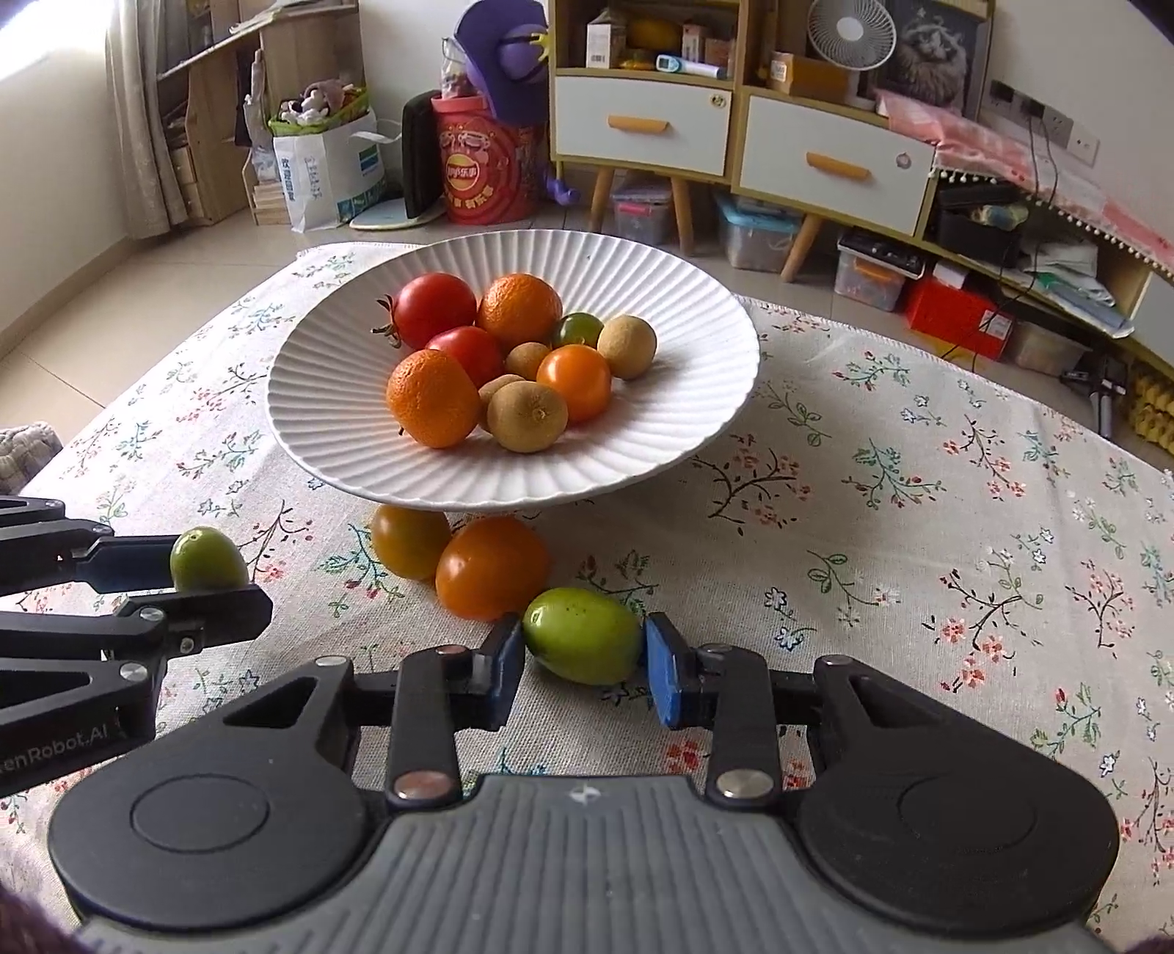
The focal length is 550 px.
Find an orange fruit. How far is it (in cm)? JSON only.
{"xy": [434, 398], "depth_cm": 17.7}
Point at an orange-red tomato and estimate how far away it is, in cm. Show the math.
Location: (495, 564)
Opposite edges: (451, 612), (530, 529)
Apparent size = sqrt((530 - 451)**2 + (612 - 529)**2) = 115 px
Real size ~ 3.5 cm
Depth = focal length * real size / apparent size = 550 * 3.5 / 115 = 16.7 cm
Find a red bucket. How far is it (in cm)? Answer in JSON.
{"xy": [491, 160], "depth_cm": 106.5}
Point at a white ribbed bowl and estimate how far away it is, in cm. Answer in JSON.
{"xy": [332, 422], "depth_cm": 19.0}
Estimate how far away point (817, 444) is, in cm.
22.6
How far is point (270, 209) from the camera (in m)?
1.323
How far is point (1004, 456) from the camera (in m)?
0.226
